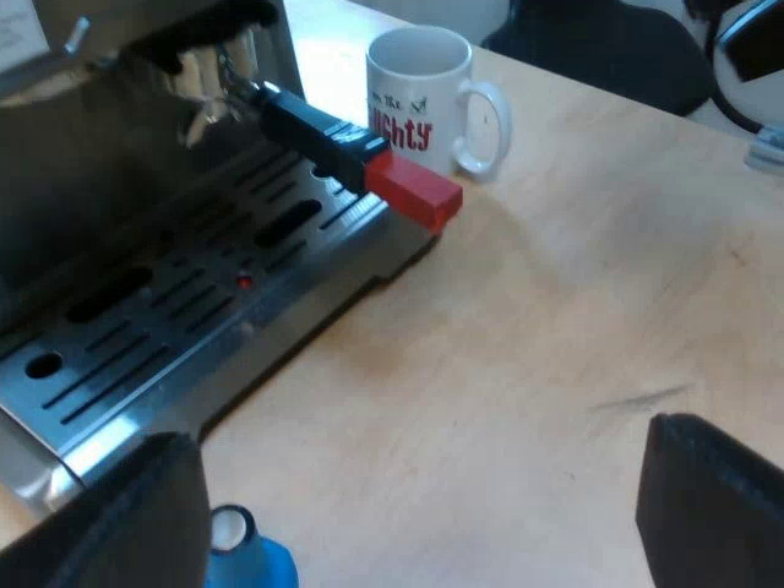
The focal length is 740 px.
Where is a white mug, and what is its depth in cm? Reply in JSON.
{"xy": [420, 86], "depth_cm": 53.7}
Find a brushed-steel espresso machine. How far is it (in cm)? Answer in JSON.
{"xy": [178, 250], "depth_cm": 46.1}
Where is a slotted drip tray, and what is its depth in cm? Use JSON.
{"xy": [75, 370], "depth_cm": 39.4}
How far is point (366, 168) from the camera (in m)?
0.352
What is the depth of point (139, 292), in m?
0.436
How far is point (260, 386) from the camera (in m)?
0.459
